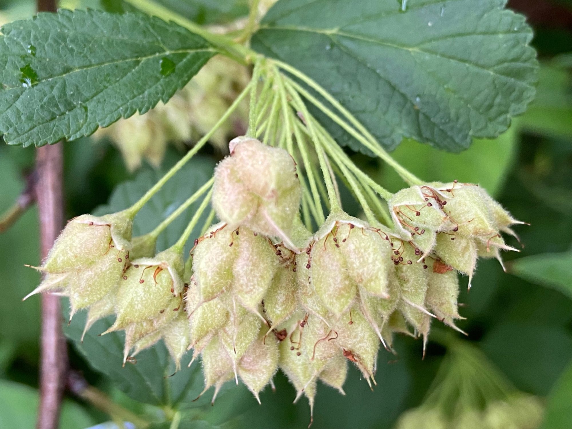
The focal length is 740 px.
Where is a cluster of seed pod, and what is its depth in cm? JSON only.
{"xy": [279, 274], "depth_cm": 7.1}
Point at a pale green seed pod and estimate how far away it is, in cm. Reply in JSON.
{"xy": [88, 258], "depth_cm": 7.2}
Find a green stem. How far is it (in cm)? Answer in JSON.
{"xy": [345, 125], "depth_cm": 8.0}
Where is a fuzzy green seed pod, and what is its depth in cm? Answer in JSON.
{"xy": [452, 222], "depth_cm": 7.0}
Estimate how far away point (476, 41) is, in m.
0.083
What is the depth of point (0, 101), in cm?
7.4
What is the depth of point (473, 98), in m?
0.084
